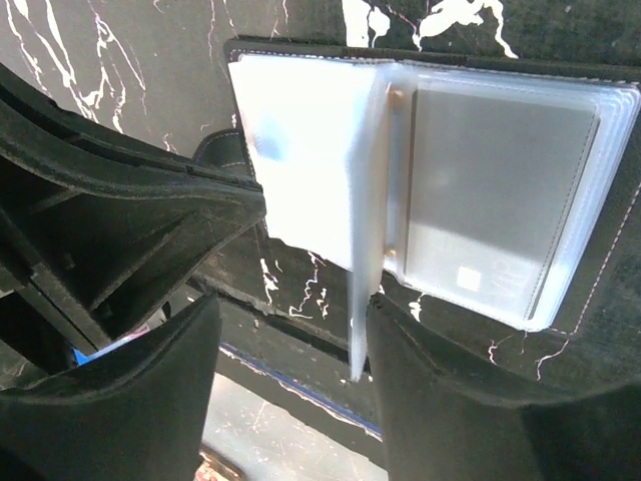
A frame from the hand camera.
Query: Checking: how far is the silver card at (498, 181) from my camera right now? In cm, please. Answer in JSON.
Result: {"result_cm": 14.6}
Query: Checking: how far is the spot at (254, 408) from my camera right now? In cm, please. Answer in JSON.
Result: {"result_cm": 43.9}
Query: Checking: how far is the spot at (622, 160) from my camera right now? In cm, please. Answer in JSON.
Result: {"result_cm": 12.8}
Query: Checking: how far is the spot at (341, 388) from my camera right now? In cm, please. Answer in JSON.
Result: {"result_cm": 32.0}
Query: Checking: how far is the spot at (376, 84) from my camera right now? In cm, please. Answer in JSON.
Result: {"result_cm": 15.2}
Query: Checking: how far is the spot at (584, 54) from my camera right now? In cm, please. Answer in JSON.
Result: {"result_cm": 12.3}
